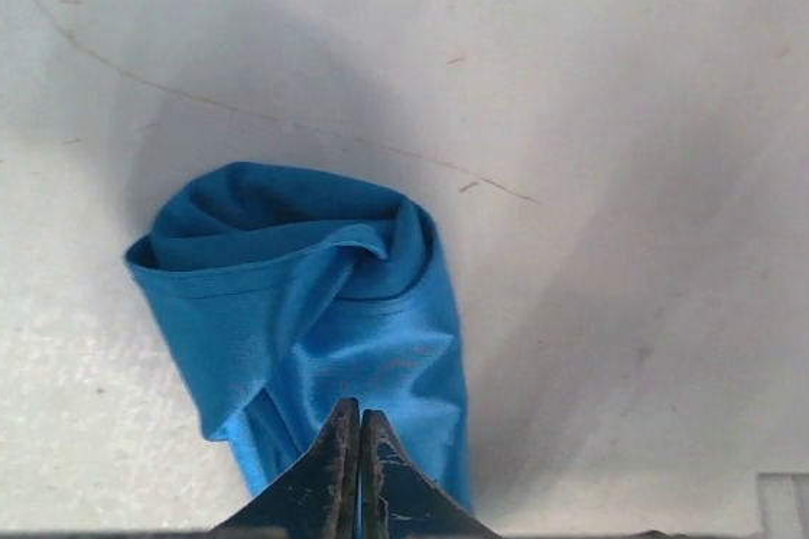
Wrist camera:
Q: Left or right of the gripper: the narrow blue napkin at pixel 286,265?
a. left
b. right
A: a
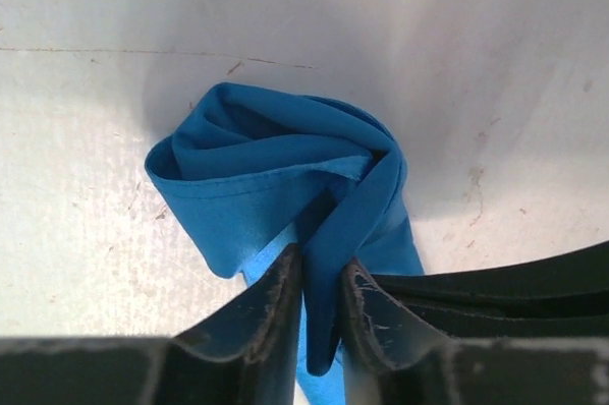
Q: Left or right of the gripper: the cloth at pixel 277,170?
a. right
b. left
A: b
